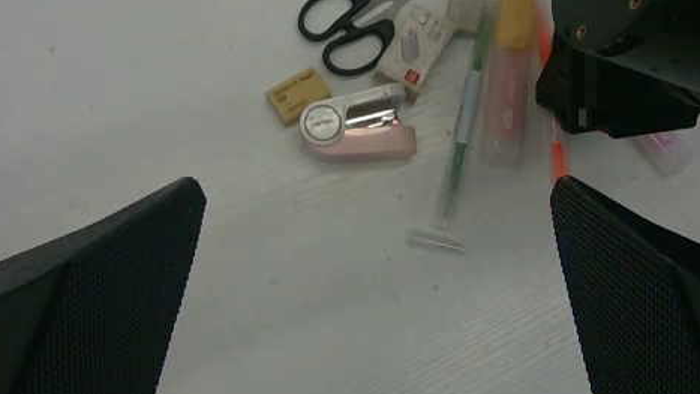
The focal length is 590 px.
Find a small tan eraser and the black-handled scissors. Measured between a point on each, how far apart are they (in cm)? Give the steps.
Small tan eraser: at (297, 96), depth ≈ 34.1 cm
Black-handled scissors: at (361, 26), depth ≈ 36.8 cm
Gap in the image plane ≈ 5.8 cm
Depth gap = 36.8 − 34.1 = 2.7 cm
Distance = √(gap in the image plane² + depth gap²) = √(5.8² + 2.7²) = 6.4 cm
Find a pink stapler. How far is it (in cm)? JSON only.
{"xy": [355, 131], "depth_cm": 33.0}
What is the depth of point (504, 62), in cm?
36.8
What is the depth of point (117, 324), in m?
0.106
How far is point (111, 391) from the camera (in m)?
0.104
